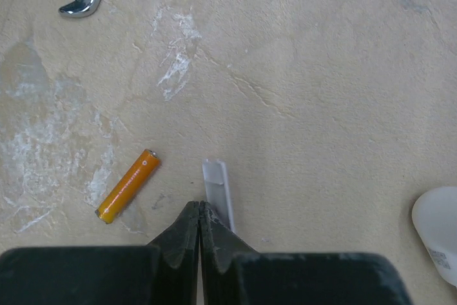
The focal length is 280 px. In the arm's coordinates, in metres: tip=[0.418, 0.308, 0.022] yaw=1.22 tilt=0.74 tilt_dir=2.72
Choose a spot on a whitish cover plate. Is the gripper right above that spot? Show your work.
Whitish cover plate: at (217, 187)
Where the gripper would land: (198, 205)
Error right in the image ≈ 0.010 m
Error up in the image ≈ 0.011 m
Image right, in the arm's axes = (cos(yaw), sin(yaw)) = (cos(1.22), sin(1.22)) = (0.344, 0.939)
Image up, in the arm's axes = (-sin(yaw), cos(yaw)) = (-0.939, 0.344)
Move = error right · image right + error up · image up = 0.010 · (0.344, 0.939) + 0.011 · (-0.939, 0.344) = (-0.007, 0.013) m
Target = tip + move = (0.418, 0.308) + (-0.007, 0.013) = (0.411, 0.321) m
Distance to move = √((-0.007)² + 0.013²) = 0.015 m
Lined up (within 0.02 m)? 0.015 < 0.02, so yes
